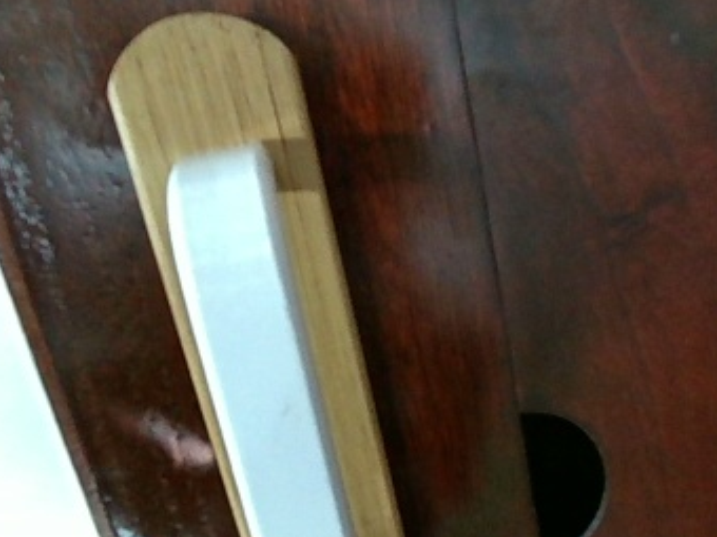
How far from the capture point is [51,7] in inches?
5.82

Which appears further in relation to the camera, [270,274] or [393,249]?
[393,249]

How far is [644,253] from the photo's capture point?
174 mm

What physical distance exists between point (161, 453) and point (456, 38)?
97mm

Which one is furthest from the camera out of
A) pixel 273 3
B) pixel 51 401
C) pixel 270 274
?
pixel 51 401

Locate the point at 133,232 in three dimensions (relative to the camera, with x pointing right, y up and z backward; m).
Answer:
(-0.041, 0.006, -0.153)

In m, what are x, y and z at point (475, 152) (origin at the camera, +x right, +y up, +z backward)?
(0.022, 0.021, -0.152)

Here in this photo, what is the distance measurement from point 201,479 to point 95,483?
0.024 m

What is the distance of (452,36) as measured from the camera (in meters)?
0.148

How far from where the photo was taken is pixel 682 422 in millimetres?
185

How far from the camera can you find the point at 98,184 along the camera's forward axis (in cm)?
15.3

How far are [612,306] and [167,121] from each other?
0.100 meters

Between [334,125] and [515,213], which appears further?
[515,213]

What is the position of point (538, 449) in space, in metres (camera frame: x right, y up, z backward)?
(0.042, -0.042, -0.183)

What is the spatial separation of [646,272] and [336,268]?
7.4 cm

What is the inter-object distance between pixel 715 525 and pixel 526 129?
0.361 ft

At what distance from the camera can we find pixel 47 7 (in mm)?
148

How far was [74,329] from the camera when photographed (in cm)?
16.1

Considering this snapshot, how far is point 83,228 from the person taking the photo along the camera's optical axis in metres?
0.156

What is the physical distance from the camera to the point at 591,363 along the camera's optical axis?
0.590ft

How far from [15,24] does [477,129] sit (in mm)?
86

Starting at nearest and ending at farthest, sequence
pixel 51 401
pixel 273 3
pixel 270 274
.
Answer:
pixel 270 274, pixel 273 3, pixel 51 401

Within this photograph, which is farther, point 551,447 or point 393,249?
point 551,447
